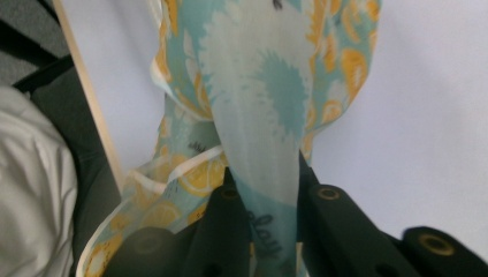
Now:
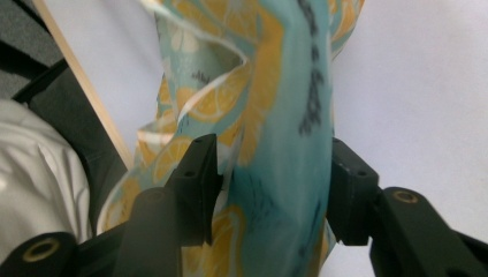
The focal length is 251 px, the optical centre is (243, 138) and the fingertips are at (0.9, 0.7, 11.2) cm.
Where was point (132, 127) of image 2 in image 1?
[129, 145]
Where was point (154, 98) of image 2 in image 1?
[155, 127]
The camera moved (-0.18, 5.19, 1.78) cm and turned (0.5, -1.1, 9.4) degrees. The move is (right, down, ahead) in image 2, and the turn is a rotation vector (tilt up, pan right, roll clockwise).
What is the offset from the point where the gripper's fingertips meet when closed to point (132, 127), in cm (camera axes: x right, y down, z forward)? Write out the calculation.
Match in image 1: (129, 145)
Lens distortion: small
With the camera's turn undone = (129, 145) rotated by (-0.5, 1.1, -9.4) degrees = (137, 165)
Parallax in y = 165 - 127 = 38 px
Pixels from centre = 165 - 138 = 27 px
Depth = (focal length * move down - pixels from centre * move ahead) / parallax = (251 * 5.19 - 27 * 1.78) / 38 = (1302.69 - 48.06) / 38 = 1254.63 / 38 = 33.0 cm
Right of the camera = (x - centre x) * depth / focal length = (132 - 243) * 33.0 / 251 = -14.6 cm
Down from the camera = (y - centre y) * depth / focal length = (127 - 138) * 33.0 / 251 = -1.4 cm
From the fingertips = (right, down, depth) - fingertips = (-14.6, -1.4, 33.0) - (0.9, 0.7, 11.2) = (-15.5, -2.1, 21.8) cm
Between the fingers? no
